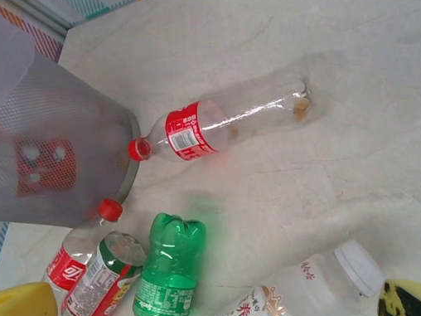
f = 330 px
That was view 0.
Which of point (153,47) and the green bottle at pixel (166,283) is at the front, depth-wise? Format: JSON {"value": "green bottle at pixel (166,283)"}
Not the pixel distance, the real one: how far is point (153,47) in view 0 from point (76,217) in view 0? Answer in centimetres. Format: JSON {"value_cm": 29.7}
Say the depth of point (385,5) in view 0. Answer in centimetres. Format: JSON {"value_cm": 33.5}
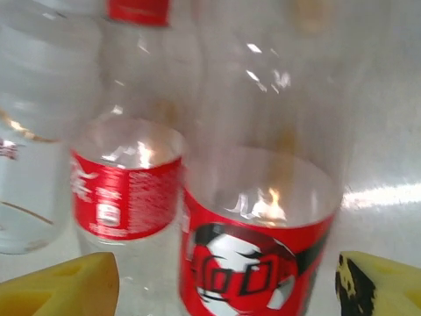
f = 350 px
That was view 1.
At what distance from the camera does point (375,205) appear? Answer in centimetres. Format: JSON {"value_cm": 17.3}
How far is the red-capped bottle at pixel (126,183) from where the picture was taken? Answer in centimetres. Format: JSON {"value_cm": 17.1}
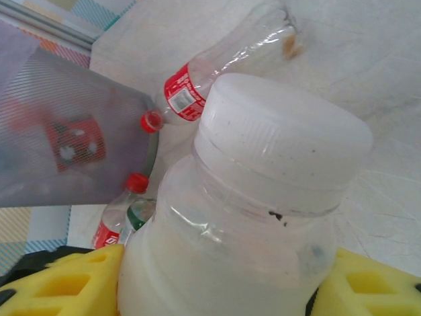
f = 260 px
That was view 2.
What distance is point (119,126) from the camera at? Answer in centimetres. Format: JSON {"value_cm": 38.1}
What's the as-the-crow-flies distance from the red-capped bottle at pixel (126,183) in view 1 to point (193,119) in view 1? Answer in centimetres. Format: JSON {"value_cm": 5.9}
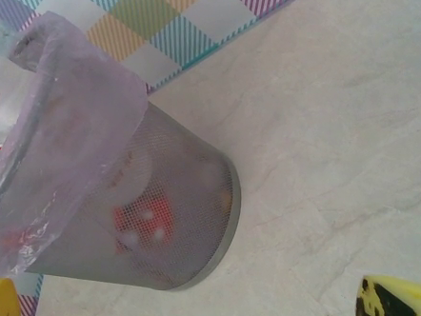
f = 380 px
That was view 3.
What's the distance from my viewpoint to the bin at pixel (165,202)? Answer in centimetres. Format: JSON {"value_cm": 39.7}
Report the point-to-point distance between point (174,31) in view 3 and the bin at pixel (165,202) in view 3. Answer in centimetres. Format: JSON {"value_cm": 36.2}
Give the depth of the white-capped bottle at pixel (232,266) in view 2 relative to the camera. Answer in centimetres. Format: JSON {"value_cm": 5.7}
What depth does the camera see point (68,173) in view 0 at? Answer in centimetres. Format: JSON {"value_cm": 38.6}
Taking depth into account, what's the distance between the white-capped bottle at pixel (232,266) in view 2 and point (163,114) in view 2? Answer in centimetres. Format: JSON {"value_cm": 35.1}
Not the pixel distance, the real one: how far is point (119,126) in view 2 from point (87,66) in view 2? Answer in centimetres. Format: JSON {"value_cm": 50.6}
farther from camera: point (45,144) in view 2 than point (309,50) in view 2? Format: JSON {"value": true}
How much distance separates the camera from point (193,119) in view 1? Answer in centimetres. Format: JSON {"value_cm": 20.7}
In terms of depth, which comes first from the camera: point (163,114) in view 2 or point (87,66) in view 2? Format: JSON {"value": "point (163,114) in view 2"}
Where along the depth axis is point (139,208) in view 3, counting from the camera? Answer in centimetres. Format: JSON {"value_cm": 37.4}
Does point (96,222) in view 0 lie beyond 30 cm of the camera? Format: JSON {"value": true}
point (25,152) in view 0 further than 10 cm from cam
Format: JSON {"value": true}
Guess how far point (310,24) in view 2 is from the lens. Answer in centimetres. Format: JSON {"value_cm": 26.4}
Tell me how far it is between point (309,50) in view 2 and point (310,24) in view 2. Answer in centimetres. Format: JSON {"value_cm": 2.7}
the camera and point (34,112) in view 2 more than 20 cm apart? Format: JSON {"value": true}
